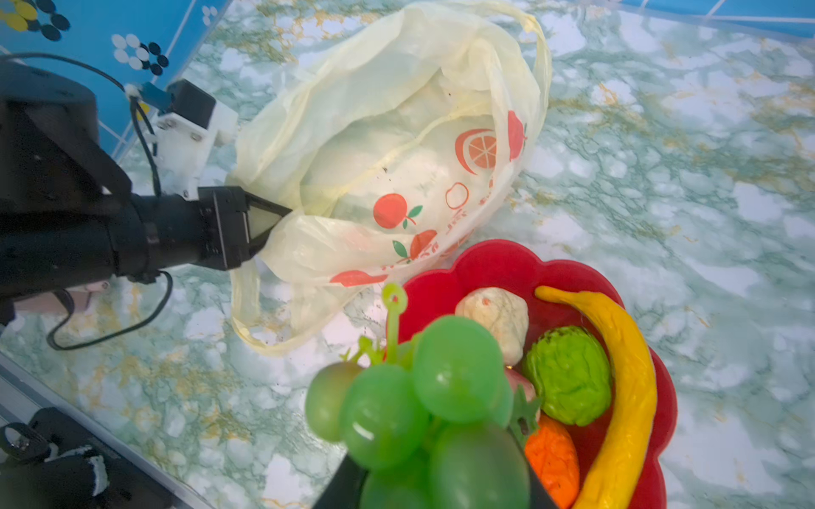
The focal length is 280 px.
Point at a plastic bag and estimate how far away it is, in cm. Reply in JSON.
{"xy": [386, 149], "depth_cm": 38.1}
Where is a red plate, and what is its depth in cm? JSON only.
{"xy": [499, 264], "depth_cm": 28.5}
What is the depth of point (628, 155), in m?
0.347
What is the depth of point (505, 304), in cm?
23.9
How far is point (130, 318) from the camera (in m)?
0.349
